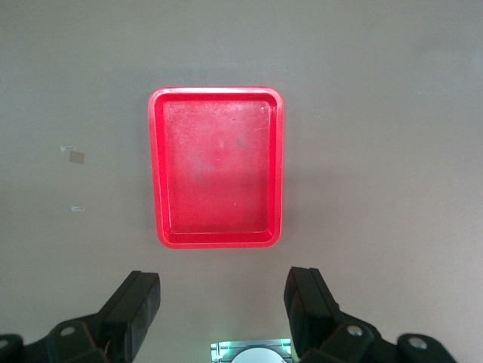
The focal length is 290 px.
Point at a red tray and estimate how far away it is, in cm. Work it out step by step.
Pixel: (216, 138)
Edges: (215, 88), (217, 247)
Size in pixels = √((217 − 215)² + (247 − 88)²) = 159 px
Physical size ≈ 32.8 cm
Depth = focal length × physical size / size in pixels = 290 × 32.8 / 159 = 59.8 cm
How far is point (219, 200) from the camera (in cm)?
63.4
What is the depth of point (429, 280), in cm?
69.2
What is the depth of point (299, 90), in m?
0.591
